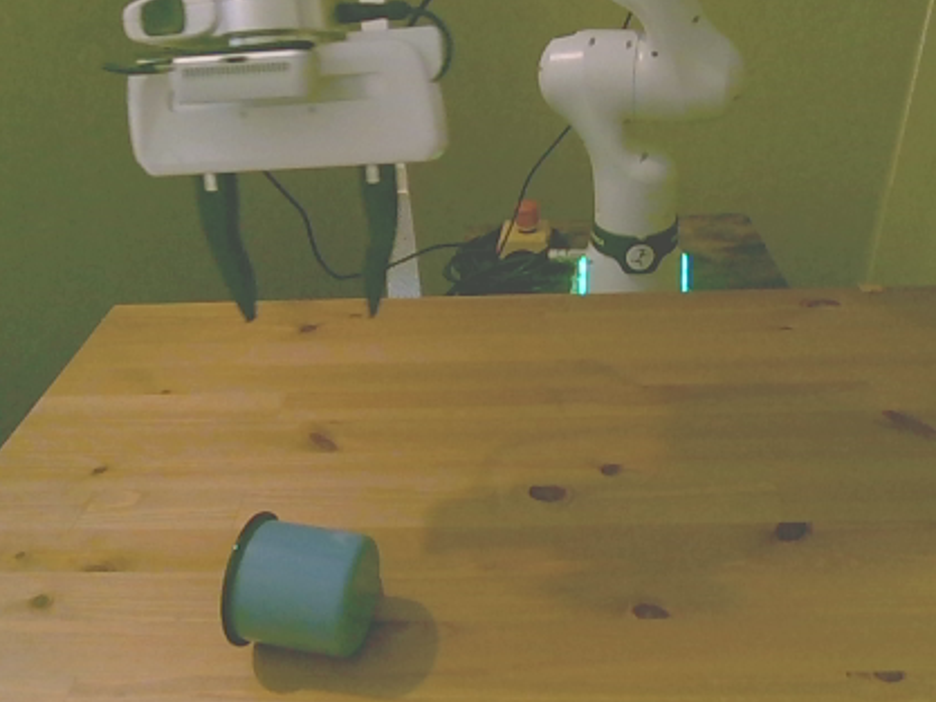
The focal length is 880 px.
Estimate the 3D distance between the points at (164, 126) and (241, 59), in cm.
7.2
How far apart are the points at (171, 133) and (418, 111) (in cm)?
16.2
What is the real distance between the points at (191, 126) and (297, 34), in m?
0.093
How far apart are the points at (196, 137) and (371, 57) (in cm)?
12.6
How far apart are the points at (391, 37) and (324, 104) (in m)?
0.059
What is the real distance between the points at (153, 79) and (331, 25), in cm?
11.9
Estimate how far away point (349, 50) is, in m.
0.531
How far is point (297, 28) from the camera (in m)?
0.515
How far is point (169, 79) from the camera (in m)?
0.554
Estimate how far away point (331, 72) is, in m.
0.539
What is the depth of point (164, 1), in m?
0.523
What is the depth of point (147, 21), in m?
0.528
